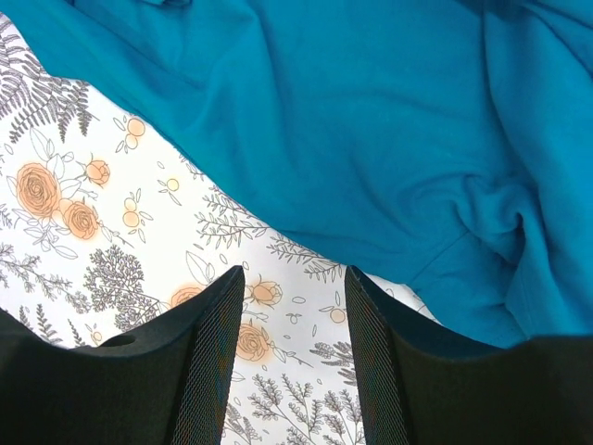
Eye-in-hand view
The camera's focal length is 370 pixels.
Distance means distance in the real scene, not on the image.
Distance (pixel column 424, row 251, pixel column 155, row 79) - 0.175 meters
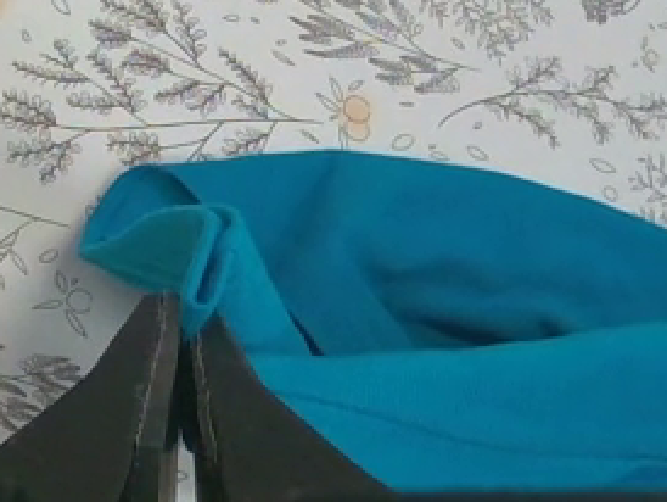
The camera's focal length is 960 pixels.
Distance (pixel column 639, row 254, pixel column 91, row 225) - 0.205 meters
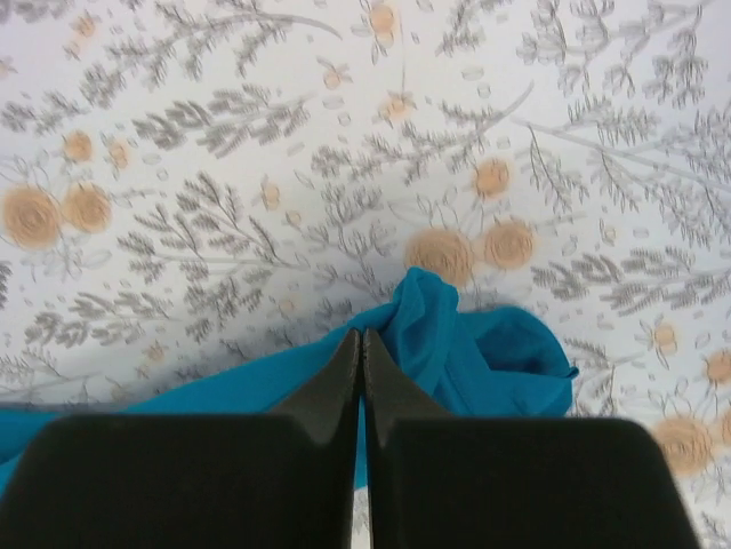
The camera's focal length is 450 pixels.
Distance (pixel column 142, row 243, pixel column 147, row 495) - 0.283 meters
